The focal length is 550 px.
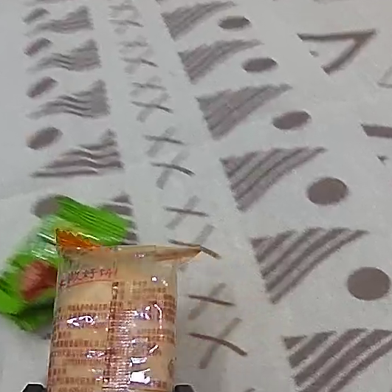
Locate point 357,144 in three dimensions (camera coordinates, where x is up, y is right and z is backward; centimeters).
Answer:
(2.4, 7.4, -24.3)

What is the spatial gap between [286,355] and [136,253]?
7.2cm

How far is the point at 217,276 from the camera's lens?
216mm

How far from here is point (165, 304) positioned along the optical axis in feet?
0.467

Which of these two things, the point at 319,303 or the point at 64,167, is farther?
the point at 64,167

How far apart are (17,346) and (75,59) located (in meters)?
0.190

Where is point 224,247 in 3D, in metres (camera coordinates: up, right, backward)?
(-0.021, 0.012, -0.225)

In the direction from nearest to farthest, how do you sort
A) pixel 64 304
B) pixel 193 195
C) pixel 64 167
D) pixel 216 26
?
pixel 64 304, pixel 193 195, pixel 64 167, pixel 216 26

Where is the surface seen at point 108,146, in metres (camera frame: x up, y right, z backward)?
(0.026, -0.044, -0.276)

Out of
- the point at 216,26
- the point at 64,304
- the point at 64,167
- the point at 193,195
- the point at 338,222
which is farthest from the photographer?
the point at 216,26

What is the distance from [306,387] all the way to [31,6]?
0.338 metres

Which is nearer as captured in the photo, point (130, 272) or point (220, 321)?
point (130, 272)

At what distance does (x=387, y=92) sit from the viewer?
0.259 m

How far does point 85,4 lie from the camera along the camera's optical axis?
14.67 inches

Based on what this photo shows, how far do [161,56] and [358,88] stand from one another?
11.5 centimetres

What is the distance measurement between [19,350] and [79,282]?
0.265ft

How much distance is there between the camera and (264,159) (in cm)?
24.9

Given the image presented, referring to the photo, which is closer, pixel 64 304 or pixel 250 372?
pixel 64 304

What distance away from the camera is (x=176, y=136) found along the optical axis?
0.887 ft

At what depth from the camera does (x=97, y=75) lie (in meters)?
0.315

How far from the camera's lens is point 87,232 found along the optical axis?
218mm

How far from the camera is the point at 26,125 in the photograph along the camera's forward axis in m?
0.298

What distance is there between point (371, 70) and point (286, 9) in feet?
0.245
